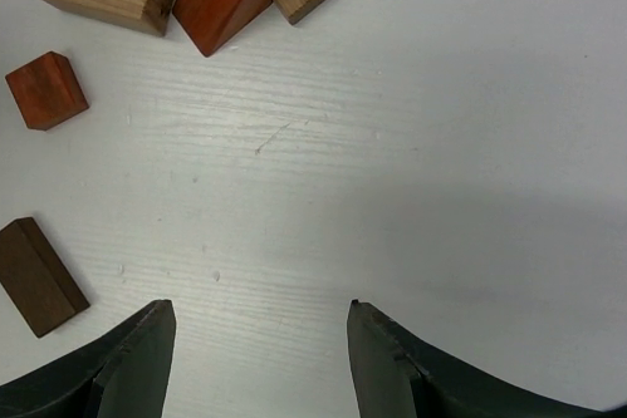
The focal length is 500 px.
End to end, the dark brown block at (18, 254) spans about 0.058 metres.
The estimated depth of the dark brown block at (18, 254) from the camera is 0.260 metres.
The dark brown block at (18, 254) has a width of 0.033 metres.
